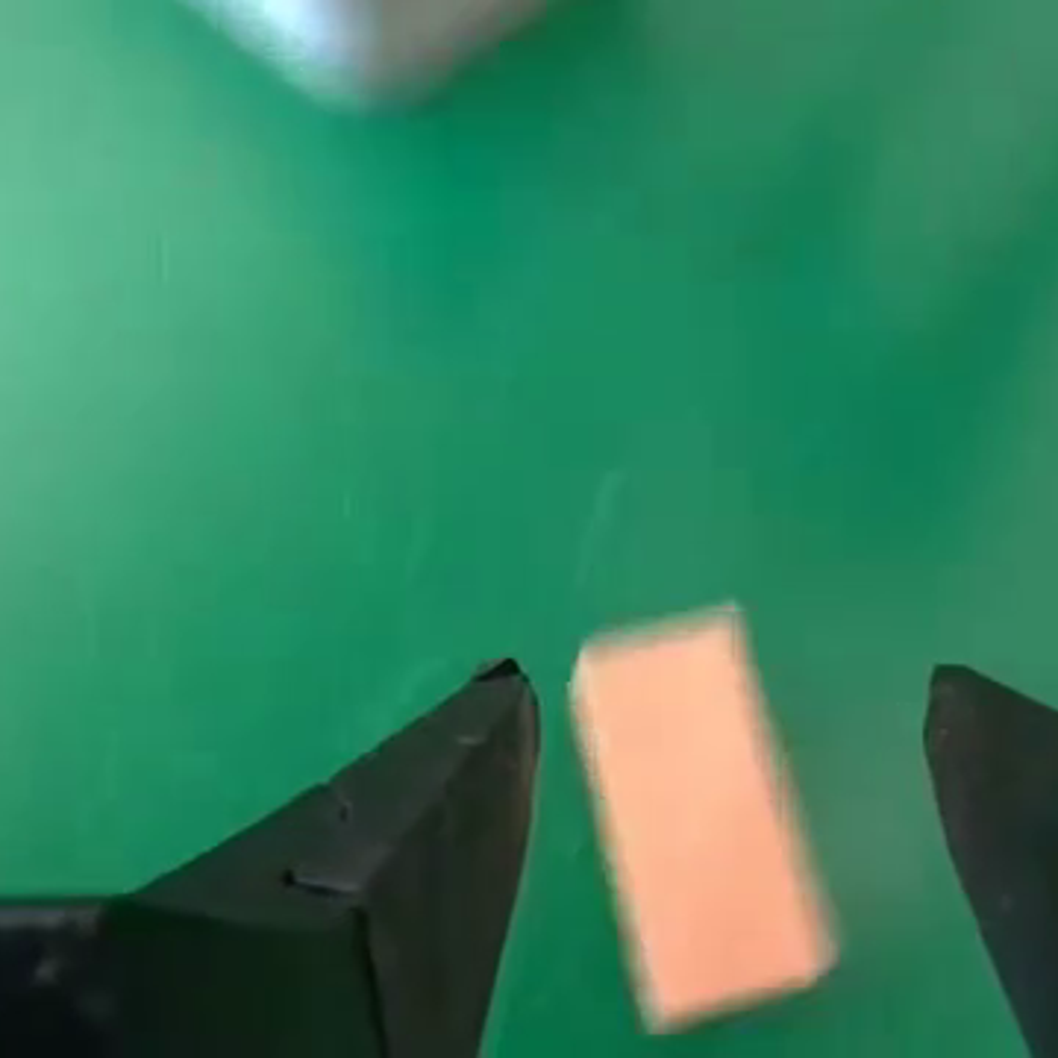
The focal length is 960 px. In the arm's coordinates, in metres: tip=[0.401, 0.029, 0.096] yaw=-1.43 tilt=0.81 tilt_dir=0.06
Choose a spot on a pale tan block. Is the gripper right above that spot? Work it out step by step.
Pale tan block: pixel (700, 815)
Going straight down, the gripper lands at: (680, 802)
Gap right in the picture ≈ 0.004 m
Gap up in the picture ≈ -0.002 m
Picture right, in the arm's axes = (cos(yaw), sin(yaw)) = (cos(-1.43), sin(-1.43)) = (0.140, -0.990)
Picture up, in the arm's axes = (-sin(yaw), cos(yaw)) = (0.990, 0.140)
Move = gap right × picture right + gap up × picture up = 0.004 × (0.140, -0.990) + (-0.002) × (0.990, 0.140) = (-0.001, -0.004) m
Target = tip + move = (0.401, 0.029) + (-0.001, -0.004) = (0.400, 0.025) m
Distance to move = √((-0.001)² + (-0.004)²) = 0.004 m
Lined up (within 0.02 m)? 0.004 < 0.02, so yes
